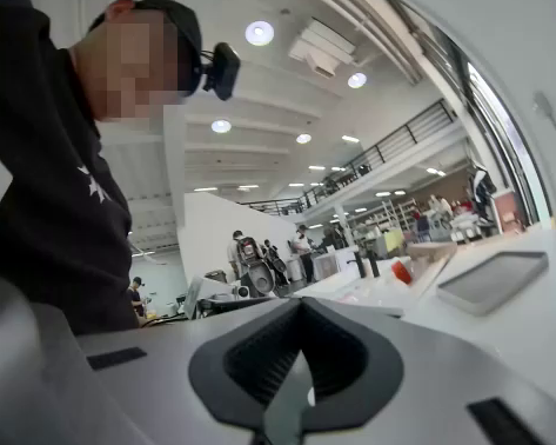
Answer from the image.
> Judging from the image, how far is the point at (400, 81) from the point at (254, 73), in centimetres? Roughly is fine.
Approximately 404 centimetres.
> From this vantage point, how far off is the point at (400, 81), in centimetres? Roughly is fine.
Looks like 339 centimetres.
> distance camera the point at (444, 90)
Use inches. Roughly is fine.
The depth is 89 inches.
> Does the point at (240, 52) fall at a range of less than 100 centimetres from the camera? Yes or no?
No.
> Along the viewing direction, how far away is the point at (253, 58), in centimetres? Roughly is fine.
The point at (253, 58) sits about 273 centimetres away.
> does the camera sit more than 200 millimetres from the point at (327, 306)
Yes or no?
No.
